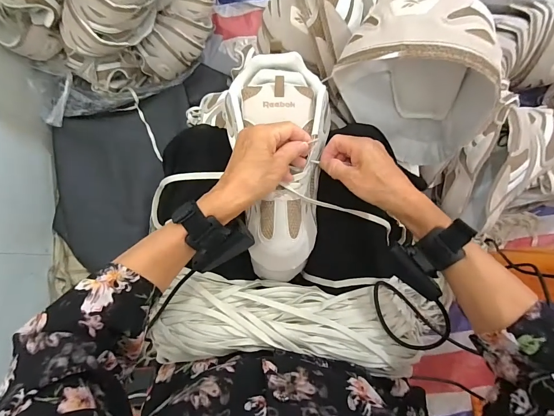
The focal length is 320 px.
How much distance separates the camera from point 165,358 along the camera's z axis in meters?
0.415

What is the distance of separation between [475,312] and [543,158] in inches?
17.47

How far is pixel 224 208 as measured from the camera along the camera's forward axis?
30.5cm

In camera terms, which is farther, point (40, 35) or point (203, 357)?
point (40, 35)

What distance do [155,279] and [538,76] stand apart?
34.05 inches

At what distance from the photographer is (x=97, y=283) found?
0.271m

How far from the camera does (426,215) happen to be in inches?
12.61

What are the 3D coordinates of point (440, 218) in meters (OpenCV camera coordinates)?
(0.160, 0.010, 0.320)

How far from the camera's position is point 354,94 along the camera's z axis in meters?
0.452

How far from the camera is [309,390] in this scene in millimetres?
297

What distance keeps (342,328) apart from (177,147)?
31.7cm

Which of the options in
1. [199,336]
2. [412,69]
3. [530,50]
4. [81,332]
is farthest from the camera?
[530,50]

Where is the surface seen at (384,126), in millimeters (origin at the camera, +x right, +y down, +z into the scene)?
(163, -124, 495)

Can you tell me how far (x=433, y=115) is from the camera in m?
0.470

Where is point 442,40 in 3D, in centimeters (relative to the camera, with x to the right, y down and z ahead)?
(15.7, -16.0, 31.2)

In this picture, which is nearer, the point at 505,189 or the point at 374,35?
the point at 374,35

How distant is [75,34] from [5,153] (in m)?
0.283

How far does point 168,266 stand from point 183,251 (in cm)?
1.9

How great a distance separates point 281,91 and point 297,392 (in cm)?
32.0

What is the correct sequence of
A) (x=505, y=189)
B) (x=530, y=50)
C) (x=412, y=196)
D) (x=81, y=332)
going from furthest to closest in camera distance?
(x=530, y=50) > (x=505, y=189) > (x=412, y=196) > (x=81, y=332)

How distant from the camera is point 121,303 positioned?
0.274m

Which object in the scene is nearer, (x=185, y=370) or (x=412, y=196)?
(x=412, y=196)

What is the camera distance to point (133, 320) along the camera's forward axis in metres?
0.280
